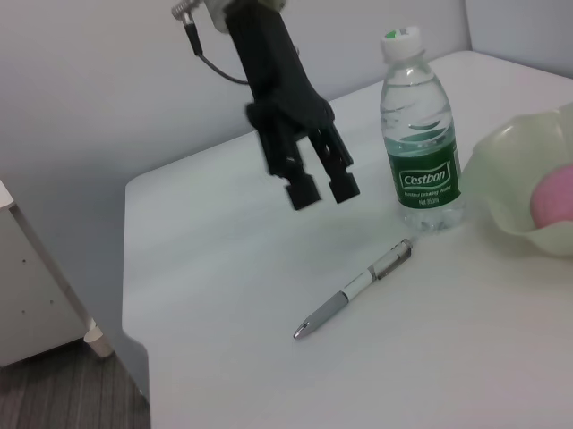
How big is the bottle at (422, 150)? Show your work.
True span ≈ 17.6 cm
Endpoints: (396, 30), (440, 229)
Span in the image = √((440 − 396)² + (229 − 30)²) = 204 px
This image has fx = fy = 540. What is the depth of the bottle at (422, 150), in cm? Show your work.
Depth = focal length × true span ÷ span in the image = 540 × 17.6 ÷ 204 = 46.6 cm
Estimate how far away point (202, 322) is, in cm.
48.3
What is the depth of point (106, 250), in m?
0.890
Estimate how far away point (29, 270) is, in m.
1.656
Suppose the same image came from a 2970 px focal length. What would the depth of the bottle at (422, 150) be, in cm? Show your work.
Depth = focal length × true span ÷ span in the image = 2970 × 17.6 ÷ 204 = 256.2 cm
